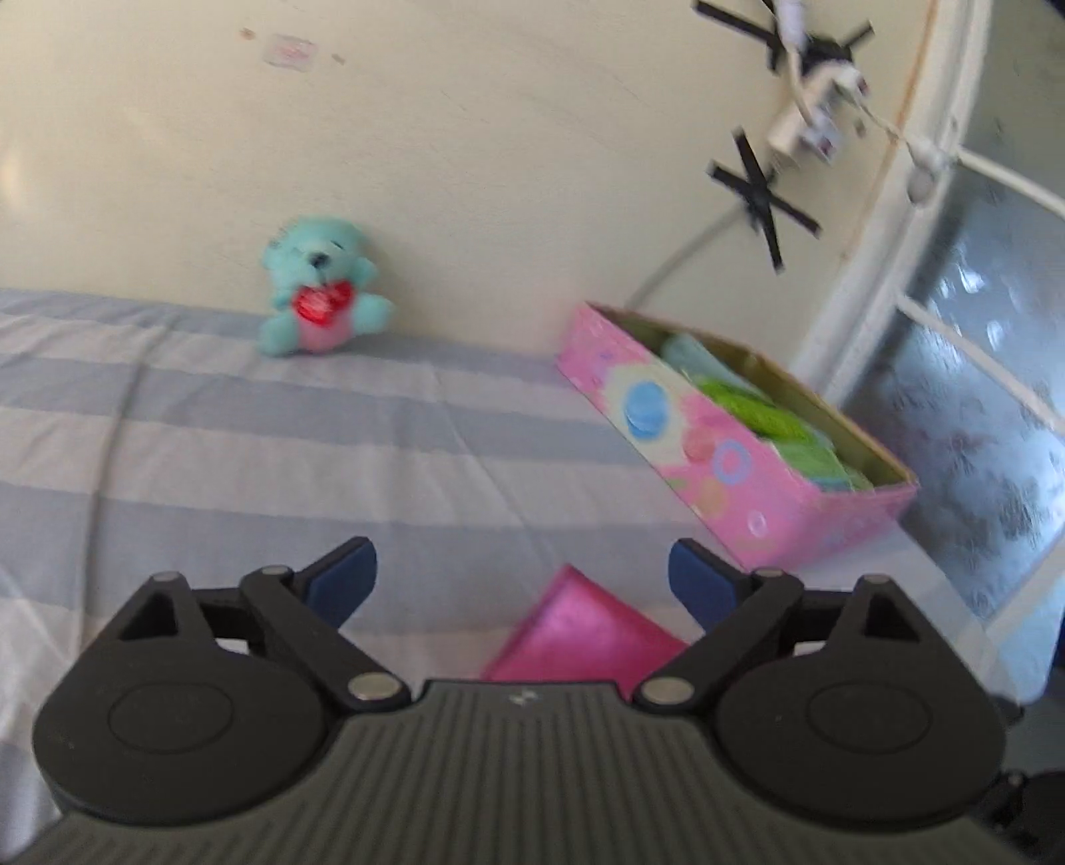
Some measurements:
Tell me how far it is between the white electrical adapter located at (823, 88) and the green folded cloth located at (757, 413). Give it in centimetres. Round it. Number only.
39

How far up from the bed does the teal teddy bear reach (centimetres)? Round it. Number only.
8

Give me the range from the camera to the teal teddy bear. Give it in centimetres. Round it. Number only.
30

